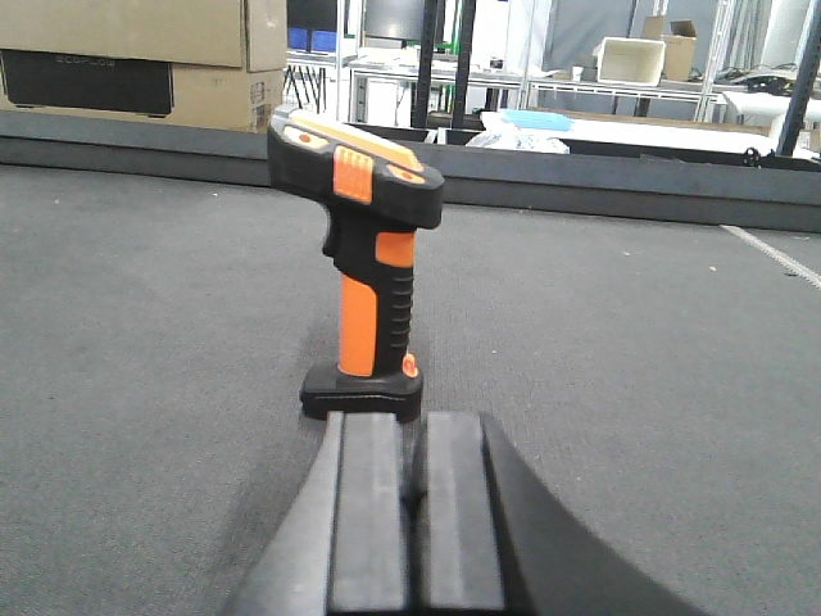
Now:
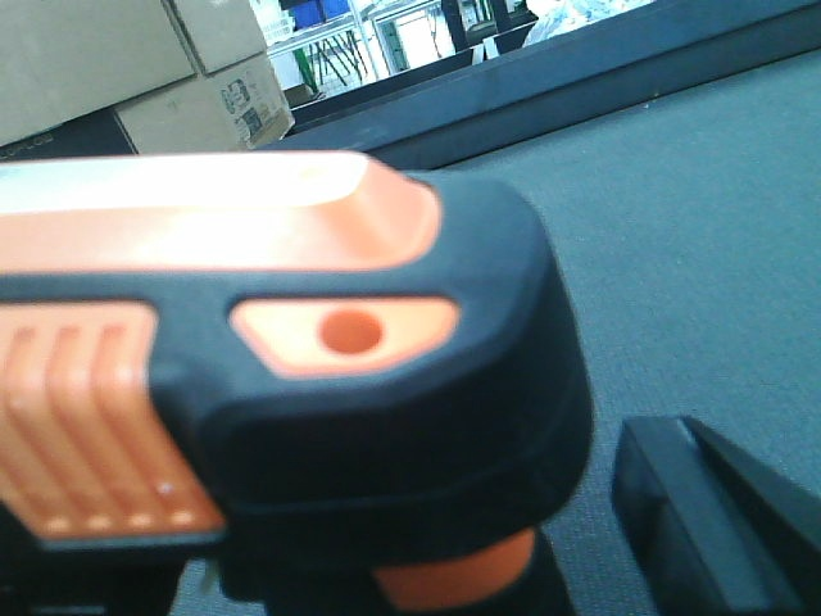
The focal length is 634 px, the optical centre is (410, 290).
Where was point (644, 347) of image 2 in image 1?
[464, 306]
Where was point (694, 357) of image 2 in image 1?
[484, 314]
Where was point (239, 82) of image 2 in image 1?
[262, 84]
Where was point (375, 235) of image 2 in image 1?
[414, 164]
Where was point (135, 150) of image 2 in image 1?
[172, 99]
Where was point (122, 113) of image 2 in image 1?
[175, 70]
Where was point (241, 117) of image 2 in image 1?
[256, 108]
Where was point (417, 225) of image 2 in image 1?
[422, 166]
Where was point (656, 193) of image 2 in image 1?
[502, 252]
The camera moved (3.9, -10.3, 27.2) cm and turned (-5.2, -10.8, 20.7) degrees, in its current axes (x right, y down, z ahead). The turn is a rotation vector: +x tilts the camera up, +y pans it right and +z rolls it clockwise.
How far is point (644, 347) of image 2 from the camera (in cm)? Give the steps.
Match in image 1: (464, 306)
Lens distortion: small
Corrected for the turn = (464, 306) rotated by (5.2, 10.8, -20.7) degrees = (577, 206)
Shift in y = 206 - 347 = -141 px
Pixels from centre = 206 - 290 = -84 px
Depth = (focal length * move down - pixels from centre * move ahead) / shift = (634 * (-10.3) - (-84) * 27.2) / (-141) = (-6530.2 - (-2284.8)) / (-141) = -4245.4 / (-141) = 30.1 cm
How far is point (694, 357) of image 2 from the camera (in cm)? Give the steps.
Match in image 1: (484, 314)
Lens distortion: small
Corrected for the turn = (484, 314) rotated by (5.2, 10.8, -20.7) degrees = (601, 206)
Shift in y = 206 - 357 = -151 px
Pixels from centre = 206 - 290 = -84 px
Depth = (focal length * move down - pixels from centre * move ahead) / shift = (634 * (-10.3) - (-84) * 27.2) / (-151) = (-6530.2 - (-2284.8)) / (-151) = -4245.4 / (-151) = 28.1 cm
